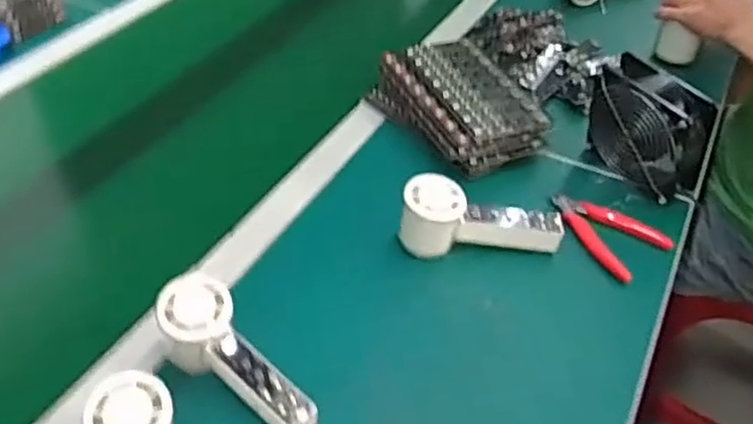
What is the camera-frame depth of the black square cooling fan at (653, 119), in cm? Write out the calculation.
Opposite edges: (591, 78), (708, 152)
Physical span across the view ≈ 14.3 cm
Span in the image = √((708 − 591)² + (152 − 78)²) = 138 px
Focal length ≈ 680 px
Depth = focal length × physical span ÷ span in the image = 680 × 14.3 ÷ 138 = 70.5 cm
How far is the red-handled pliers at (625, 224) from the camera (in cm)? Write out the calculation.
Opposite edges: (558, 195), (665, 251)
Physical span across the view ≈ 11.9 cm
Span in the image = √((665 − 558)² + (251 − 195)²) = 121 px
Depth = focal length × physical span ÷ span in the image = 680 × 11.9 ÷ 121 = 66.9 cm
